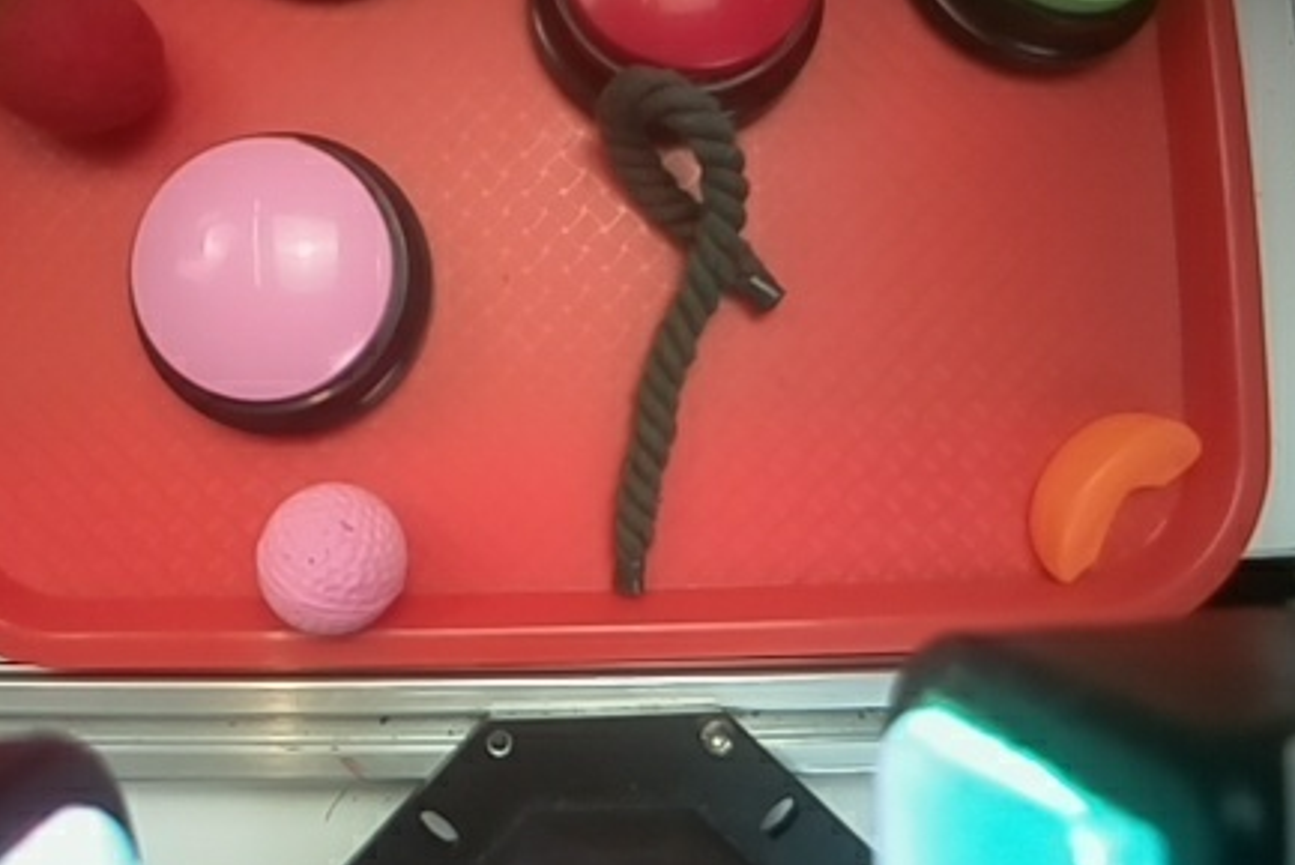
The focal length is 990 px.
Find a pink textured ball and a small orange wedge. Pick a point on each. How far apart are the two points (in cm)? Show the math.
Pink textured ball: pixel (336, 558), depth ≈ 25.8 cm
Small orange wedge: pixel (1105, 489), depth ≈ 28.1 cm
Gap across the image ≈ 21.9 cm
Depth gap = 28.1 − 25.8 = 2.3 cm
Distance = √(gap across the image² + depth gap²) = √(21.9² + 2.3²) = 22.0 cm
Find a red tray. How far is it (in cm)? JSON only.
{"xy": [925, 459], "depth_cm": 29.4}
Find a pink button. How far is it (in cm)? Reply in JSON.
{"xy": [273, 273], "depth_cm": 25.8}
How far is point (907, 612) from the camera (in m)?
0.282
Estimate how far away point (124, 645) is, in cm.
28.0
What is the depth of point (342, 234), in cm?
26.0
